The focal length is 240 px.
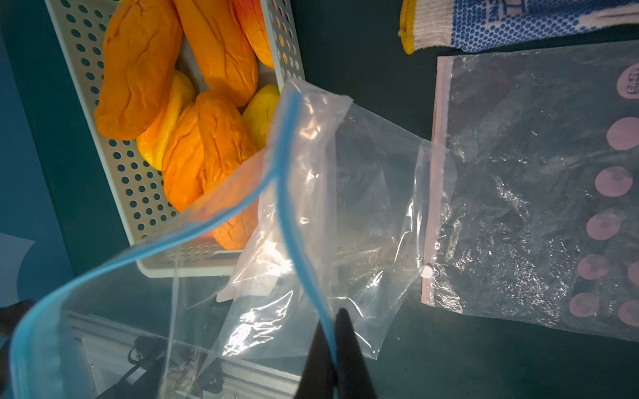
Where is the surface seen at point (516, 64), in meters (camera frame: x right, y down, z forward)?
(0.178, -0.114, 0.206)

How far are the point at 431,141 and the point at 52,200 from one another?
27.48 inches

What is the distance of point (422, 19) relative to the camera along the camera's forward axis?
211mm

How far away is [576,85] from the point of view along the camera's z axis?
197 mm

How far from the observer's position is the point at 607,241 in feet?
0.719

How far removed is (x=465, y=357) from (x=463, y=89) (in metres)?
0.293

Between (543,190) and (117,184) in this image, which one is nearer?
(543,190)

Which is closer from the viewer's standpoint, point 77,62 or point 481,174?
point 481,174

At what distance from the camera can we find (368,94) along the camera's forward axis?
9.94 inches

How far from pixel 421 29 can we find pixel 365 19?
57 millimetres

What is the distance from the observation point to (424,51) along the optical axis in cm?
22.6

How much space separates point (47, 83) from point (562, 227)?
0.751 metres

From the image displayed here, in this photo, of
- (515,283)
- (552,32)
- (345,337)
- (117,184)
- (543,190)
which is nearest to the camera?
(345,337)

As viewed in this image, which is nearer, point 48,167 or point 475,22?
point 475,22

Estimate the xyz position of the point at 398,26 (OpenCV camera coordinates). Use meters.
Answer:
(0.078, -0.158, 0.228)

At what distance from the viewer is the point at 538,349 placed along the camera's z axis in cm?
26.7

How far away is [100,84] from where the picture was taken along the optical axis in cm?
28.1

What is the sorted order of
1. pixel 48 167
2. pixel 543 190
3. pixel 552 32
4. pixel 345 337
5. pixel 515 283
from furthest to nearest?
pixel 48 167
pixel 515 283
pixel 543 190
pixel 552 32
pixel 345 337

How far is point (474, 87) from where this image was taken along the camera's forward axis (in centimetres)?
22.0

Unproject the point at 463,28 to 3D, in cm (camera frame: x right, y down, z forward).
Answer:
(12.8, -14.2, 20.3)

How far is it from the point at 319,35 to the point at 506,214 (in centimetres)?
26.3

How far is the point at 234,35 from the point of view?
23.0cm

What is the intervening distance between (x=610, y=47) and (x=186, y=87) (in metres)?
0.416
